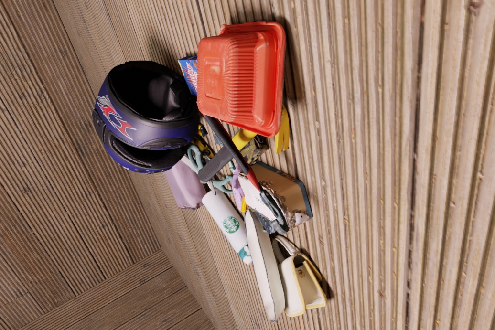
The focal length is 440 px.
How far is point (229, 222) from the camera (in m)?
1.157
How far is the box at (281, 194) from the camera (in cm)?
85.4
